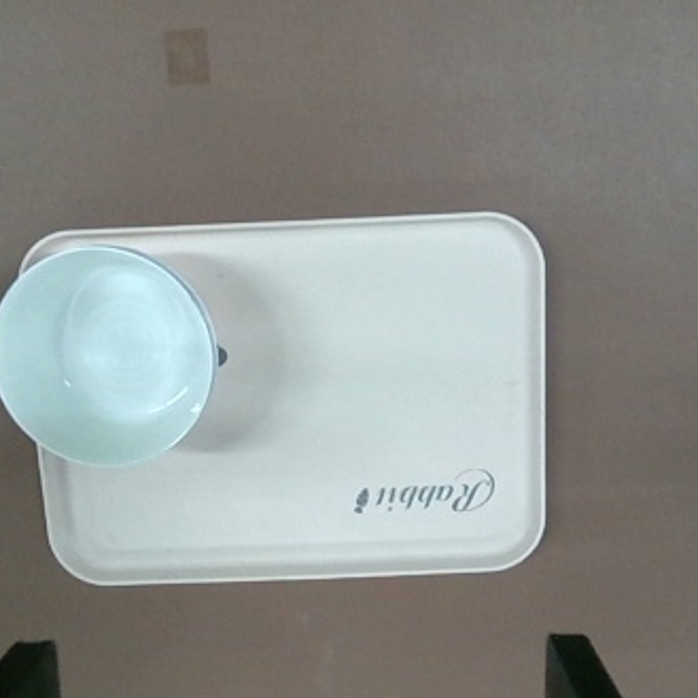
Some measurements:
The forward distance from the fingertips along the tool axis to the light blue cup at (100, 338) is 31.9 cm.
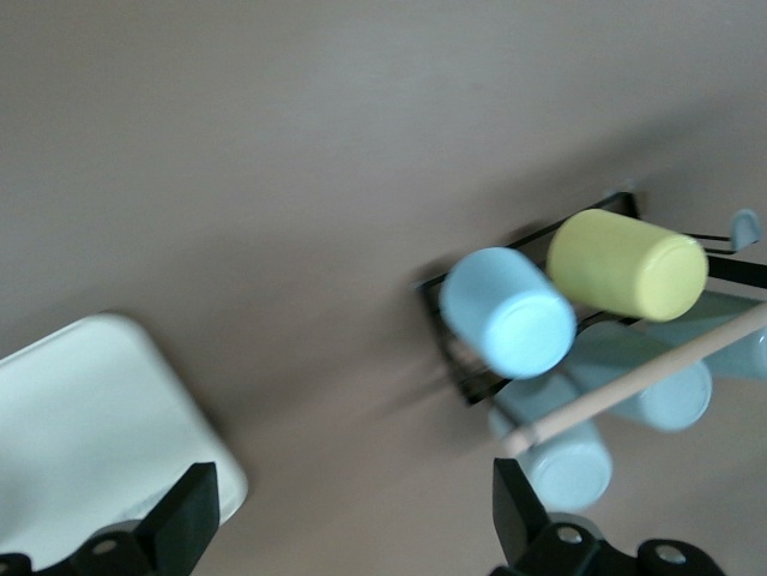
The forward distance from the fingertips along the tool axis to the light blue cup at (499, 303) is 13.4 cm.
